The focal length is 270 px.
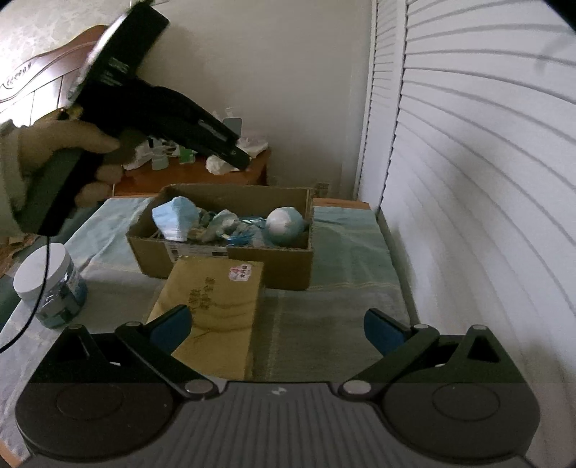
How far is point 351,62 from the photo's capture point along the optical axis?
0.72 m

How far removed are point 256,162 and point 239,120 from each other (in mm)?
147

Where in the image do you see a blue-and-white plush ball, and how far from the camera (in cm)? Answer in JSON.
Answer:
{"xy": [286, 226], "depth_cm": 31.3}

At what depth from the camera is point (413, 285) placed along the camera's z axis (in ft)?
1.05

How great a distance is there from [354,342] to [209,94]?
939mm

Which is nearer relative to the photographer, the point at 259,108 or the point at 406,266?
the point at 406,266

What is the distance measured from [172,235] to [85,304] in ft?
0.55

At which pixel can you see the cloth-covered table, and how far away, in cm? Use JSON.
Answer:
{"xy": [342, 288], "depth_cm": 31.4}

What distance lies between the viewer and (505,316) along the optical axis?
5.41 inches

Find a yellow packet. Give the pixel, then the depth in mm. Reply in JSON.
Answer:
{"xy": [215, 309], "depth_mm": 219}

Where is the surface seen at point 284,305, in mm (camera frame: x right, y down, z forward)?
(0, 65, 296)

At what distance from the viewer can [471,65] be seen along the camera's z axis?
161mm

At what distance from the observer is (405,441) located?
0.04 meters

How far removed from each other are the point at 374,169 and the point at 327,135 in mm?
296

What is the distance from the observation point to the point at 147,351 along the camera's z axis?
0.229 ft

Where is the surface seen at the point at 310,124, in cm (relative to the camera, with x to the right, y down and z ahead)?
(9.4, -44.3, 88.6)

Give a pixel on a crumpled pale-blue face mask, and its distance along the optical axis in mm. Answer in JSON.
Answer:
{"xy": [174, 217], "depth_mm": 277}

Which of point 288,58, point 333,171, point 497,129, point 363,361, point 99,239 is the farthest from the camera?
point 333,171

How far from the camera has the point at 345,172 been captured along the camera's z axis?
3.199ft

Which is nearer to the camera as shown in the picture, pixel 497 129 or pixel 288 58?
pixel 497 129

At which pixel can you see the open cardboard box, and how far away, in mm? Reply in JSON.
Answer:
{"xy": [288, 266], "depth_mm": 289}

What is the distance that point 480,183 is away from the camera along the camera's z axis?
7.11 inches
